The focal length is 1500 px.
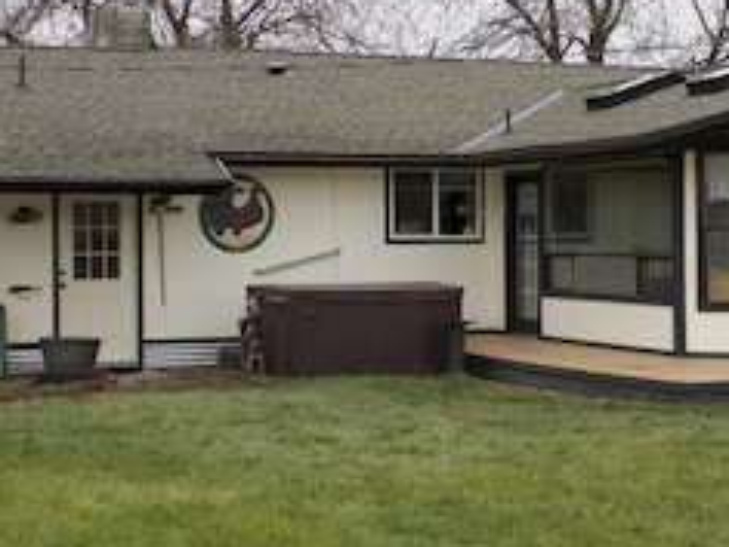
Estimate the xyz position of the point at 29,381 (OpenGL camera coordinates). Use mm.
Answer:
(-3014, -967, -14412)

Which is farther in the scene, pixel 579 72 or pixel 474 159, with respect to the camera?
pixel 579 72

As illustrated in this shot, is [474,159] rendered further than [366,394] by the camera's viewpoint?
Yes

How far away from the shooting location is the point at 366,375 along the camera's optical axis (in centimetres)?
1419

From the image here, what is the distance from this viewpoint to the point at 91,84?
1717 cm

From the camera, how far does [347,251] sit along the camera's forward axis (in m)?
16.1

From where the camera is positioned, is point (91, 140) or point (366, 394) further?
point (91, 140)

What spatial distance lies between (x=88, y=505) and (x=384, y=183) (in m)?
9.25

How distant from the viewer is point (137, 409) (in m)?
11.8

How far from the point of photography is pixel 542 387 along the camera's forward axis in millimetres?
13063

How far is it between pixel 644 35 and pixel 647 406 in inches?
697

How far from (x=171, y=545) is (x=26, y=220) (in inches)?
364

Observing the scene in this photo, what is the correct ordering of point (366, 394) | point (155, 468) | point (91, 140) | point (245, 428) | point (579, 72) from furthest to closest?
point (579, 72) > point (91, 140) > point (366, 394) > point (245, 428) > point (155, 468)

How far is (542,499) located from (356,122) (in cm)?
966

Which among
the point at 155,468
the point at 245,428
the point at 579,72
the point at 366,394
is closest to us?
the point at 155,468

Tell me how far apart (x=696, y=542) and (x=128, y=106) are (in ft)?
37.4

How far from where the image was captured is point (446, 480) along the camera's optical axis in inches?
310

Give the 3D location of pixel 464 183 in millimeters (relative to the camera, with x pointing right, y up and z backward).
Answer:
(1096, 979, -16442)

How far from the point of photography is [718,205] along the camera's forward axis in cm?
1276

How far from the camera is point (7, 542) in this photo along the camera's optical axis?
21.6ft

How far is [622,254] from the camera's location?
553 inches

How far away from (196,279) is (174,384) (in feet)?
6.05

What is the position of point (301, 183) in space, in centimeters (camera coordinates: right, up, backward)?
(-65, 95, -1600)
